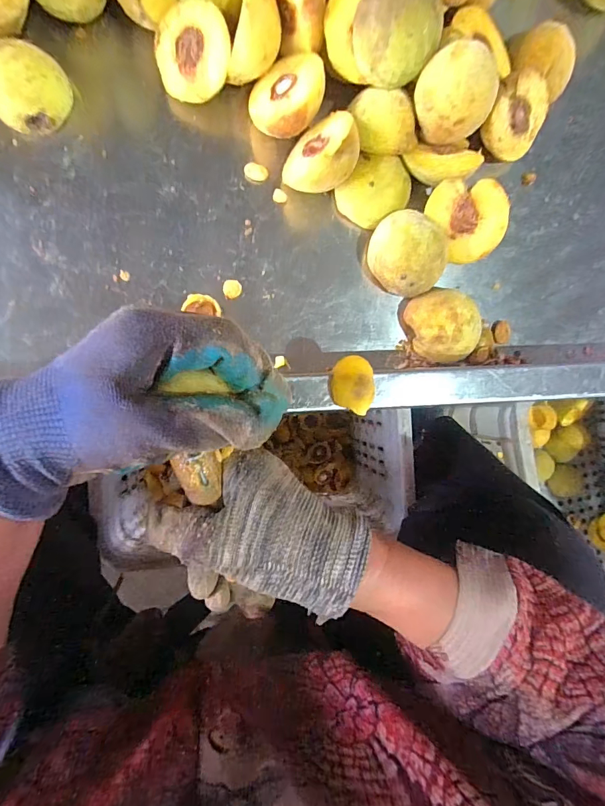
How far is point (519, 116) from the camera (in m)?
0.316
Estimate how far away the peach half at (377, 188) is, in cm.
31.8
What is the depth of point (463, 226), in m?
0.301
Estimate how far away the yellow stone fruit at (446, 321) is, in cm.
32.2
